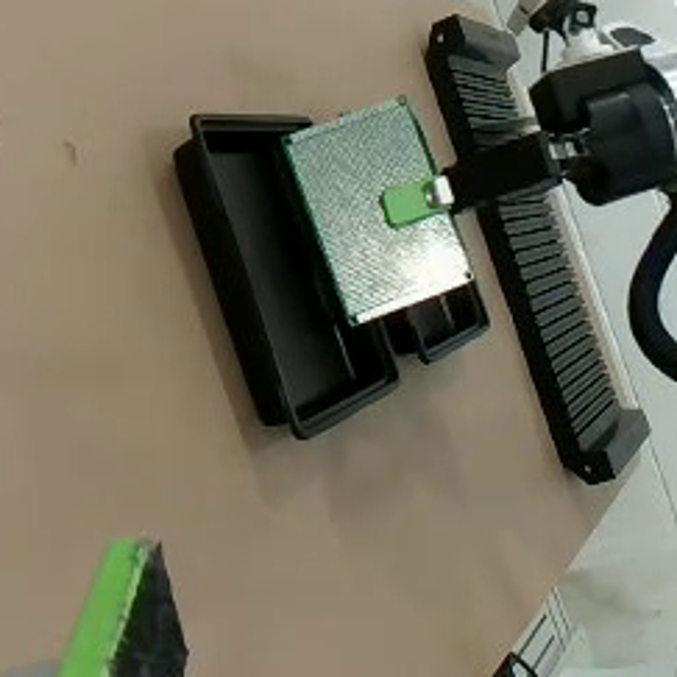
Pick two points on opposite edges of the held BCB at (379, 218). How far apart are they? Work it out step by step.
Real size ≈ 11.8 cm
Opposite edges: (344, 114), (409, 304)
Size in pixels = √((409 - 344)² + (304 - 114)²) = 201 px
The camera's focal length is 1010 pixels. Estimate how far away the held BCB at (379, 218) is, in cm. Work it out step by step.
Distance = focal length · real size / size in pixels = 1010 · 11.8 / 201 = 59.3 cm
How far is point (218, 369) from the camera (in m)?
0.54
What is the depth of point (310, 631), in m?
0.52
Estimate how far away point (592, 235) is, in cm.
219.2
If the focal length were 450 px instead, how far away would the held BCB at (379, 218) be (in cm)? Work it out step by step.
Distance = focal length · real size / size in pixels = 450 · 11.8 / 201 = 26.4 cm
